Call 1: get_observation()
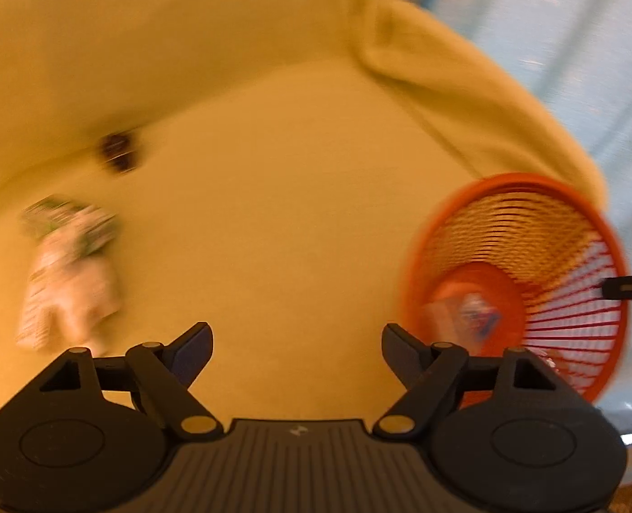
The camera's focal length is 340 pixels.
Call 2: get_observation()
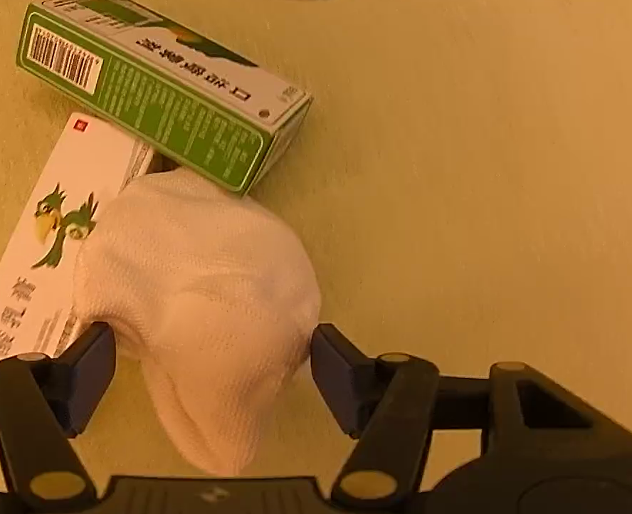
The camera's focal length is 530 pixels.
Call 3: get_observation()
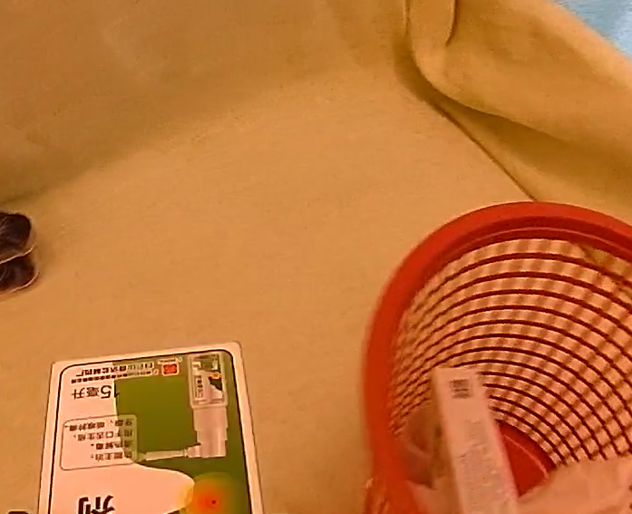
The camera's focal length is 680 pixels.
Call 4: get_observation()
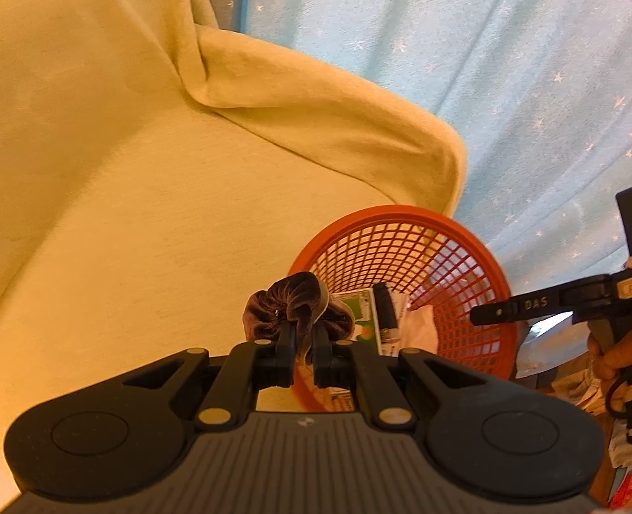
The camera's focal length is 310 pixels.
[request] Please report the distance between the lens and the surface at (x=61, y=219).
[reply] It's 35.0 centimeters away.
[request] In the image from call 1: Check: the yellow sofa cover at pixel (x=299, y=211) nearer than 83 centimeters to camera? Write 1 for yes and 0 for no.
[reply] 1
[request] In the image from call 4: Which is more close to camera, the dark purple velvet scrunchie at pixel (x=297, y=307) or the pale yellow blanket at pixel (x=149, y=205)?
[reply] The nearer one is the dark purple velvet scrunchie.
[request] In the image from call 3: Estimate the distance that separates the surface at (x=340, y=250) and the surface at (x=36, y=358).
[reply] Around 23.9 centimeters.
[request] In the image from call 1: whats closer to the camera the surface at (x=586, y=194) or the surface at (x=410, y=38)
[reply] the surface at (x=586, y=194)
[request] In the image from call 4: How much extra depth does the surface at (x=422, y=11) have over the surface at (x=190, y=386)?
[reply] Something like 29.5 centimeters.
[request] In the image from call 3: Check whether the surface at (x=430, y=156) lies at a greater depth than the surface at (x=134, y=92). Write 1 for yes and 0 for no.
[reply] 1
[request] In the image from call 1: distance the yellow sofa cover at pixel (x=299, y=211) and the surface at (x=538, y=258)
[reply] Just about 28.2 centimeters.
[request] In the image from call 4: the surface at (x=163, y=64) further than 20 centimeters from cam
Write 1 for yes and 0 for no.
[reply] 1
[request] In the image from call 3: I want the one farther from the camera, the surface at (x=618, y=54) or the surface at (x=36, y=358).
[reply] Farther: the surface at (x=618, y=54)
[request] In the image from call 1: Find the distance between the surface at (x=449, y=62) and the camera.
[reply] Estimated at 44.4 centimeters.
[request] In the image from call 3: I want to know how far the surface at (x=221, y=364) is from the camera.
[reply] I'd estimate 15.6 centimeters.
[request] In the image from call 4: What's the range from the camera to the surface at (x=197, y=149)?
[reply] It's about 48.0 centimeters away.
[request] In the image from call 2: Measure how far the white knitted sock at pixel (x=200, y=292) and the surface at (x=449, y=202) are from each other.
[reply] About 14.6 centimeters apart.
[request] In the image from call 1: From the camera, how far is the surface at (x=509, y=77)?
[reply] About 39.7 centimeters.
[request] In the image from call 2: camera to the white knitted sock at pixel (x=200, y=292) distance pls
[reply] The white knitted sock at pixel (x=200, y=292) sits about 14.7 centimeters away.
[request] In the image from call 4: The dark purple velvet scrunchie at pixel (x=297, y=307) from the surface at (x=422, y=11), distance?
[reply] About 52.4 centimeters.
